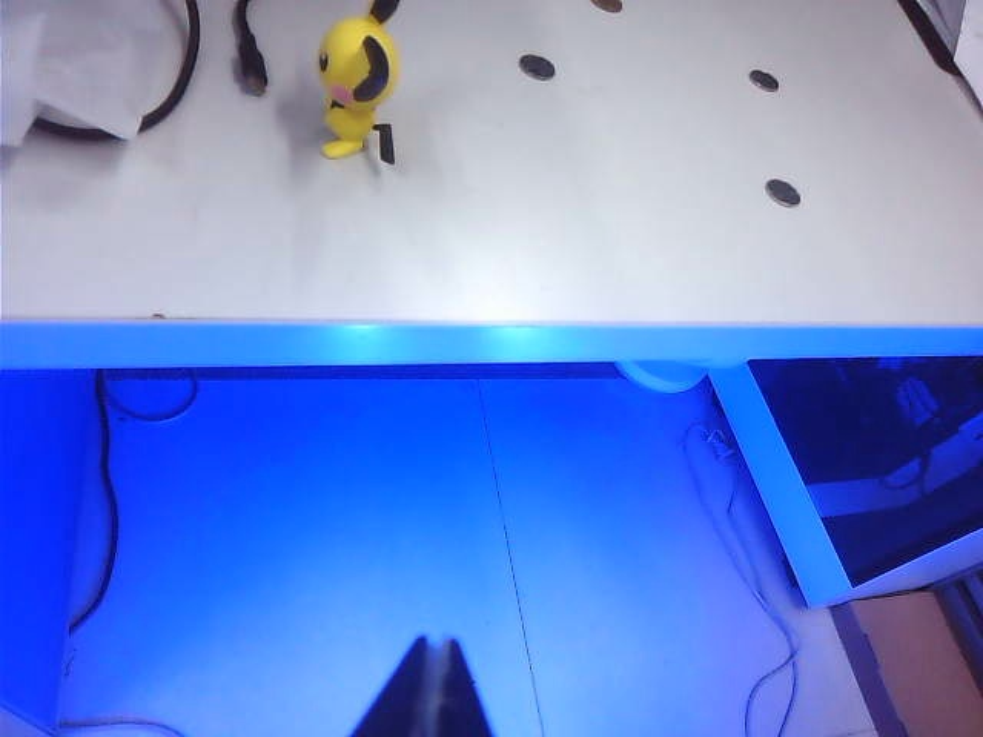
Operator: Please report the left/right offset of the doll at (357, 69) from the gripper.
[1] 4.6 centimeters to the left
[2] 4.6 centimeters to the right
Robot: [1] 4.6 centimeters to the left
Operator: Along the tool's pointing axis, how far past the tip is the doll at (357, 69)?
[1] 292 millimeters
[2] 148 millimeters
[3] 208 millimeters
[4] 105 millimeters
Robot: [3] 208 millimeters
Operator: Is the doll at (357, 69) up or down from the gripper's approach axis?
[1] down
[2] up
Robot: [2] up
